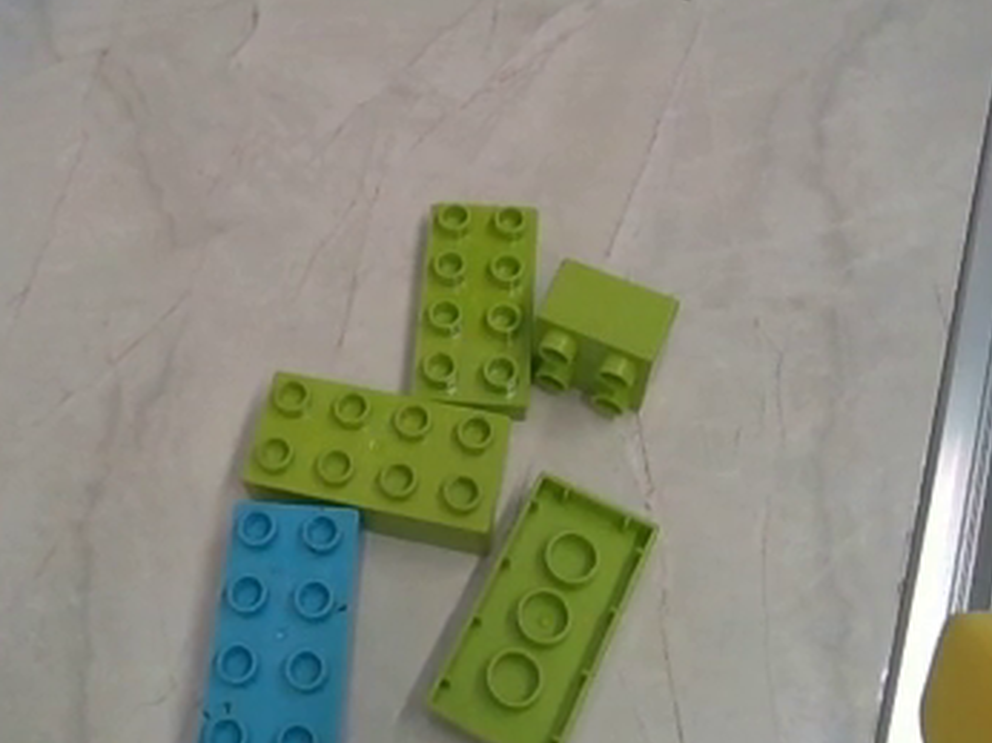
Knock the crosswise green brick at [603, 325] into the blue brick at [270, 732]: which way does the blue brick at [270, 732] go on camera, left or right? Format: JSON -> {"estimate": "left"}
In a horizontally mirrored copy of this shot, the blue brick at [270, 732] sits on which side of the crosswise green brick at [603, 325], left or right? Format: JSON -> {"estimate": "right"}
